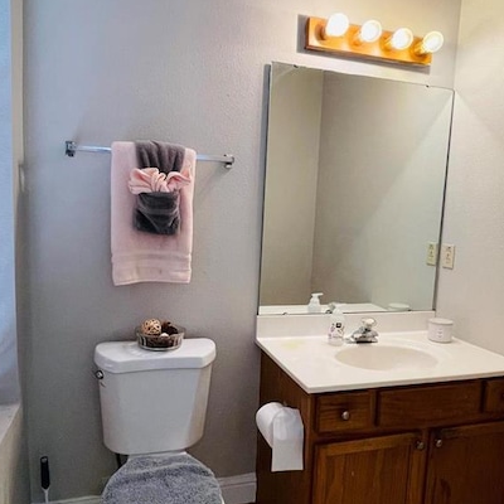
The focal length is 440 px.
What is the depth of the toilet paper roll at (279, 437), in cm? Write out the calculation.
Edge pixels: (278, 403), (278, 472)
True span ≈ 23.1 cm
Span in pixels = 472 - 403 = 69 px
Depth = focal length * true span / span in pixels = 440 * 23.1 / 69 = 147.3 cm
